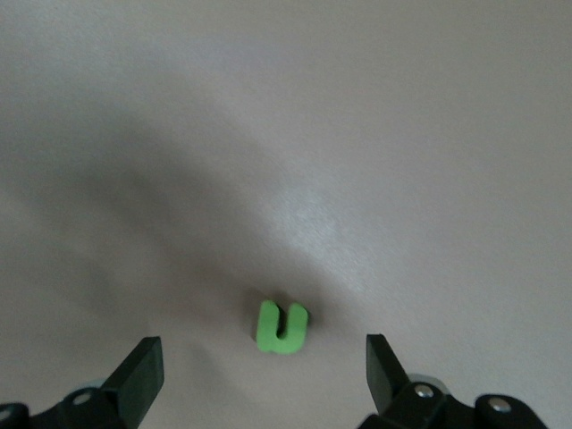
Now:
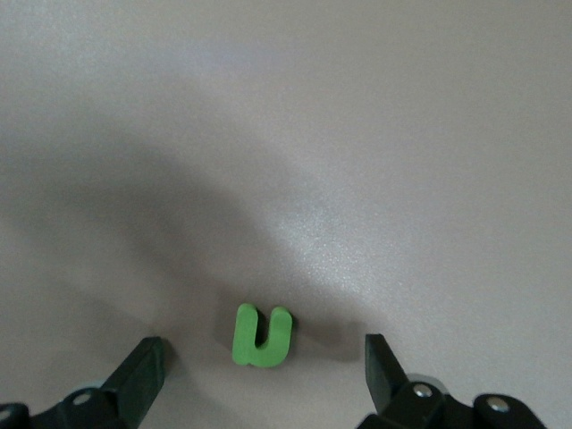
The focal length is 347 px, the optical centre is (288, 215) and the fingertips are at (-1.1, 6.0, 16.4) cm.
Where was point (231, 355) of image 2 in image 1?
[254, 343]
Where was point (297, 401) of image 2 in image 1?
[310, 381]
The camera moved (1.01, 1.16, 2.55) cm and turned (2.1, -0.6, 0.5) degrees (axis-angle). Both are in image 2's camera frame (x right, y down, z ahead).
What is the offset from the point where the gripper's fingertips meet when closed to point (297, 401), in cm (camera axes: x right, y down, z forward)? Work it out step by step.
In image 1: (310, 381)
Lens distortion: small
Without the rotation = (310, 381) rotated by (-2.1, 0.6, -0.5) degrees = (316, 397)
Disparity in x = 316 - 297 = 19 px
Pixels from centre = 316 - 288 = 28 px
Depth = (focal length × move right - pixels from centre × move ahead) / disparity = (347 × 1.01 - 28 × 2.55) / 19 = (350.47 - 71.4) / 19 = 279.07 / 19 = 14.7 cm
Right of the camera = (x - centre x) × depth / focal length = (297 - 288) × 14.7 / 347 = 0.4 cm
Down from the camera = (y - centre y) × depth / focal length = (401 - 215) × 14.7 / 347 = 7.9 cm
Offset = (right, down, depth) - fingertips = (0.4, 7.9, 14.7) - (-1.1, 6.0, 16.4) = (1.5, 1.9, -1.7) cm
Between the fingers? maybe
